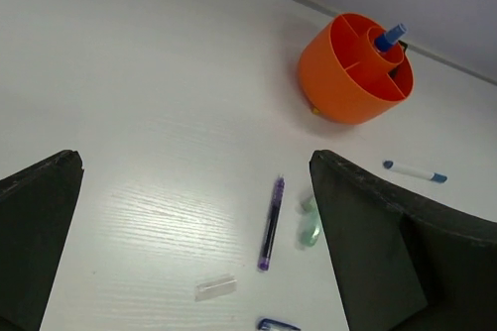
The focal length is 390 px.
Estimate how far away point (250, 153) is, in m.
0.485
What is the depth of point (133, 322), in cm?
34.5
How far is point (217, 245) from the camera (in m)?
0.412
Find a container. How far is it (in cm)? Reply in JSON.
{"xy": [354, 69], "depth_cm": 52.1}
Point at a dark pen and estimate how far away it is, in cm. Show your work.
Location: (271, 221)
Opposite edges: (262, 270), (281, 176)
Apparent size = sqrt((281 - 262)**2 + (270 - 176)**2) = 96 px
Physical size ~ 11.6 cm
Distance = focal length * physical size / apparent size = 390 * 11.6 / 96 = 47.1 cm
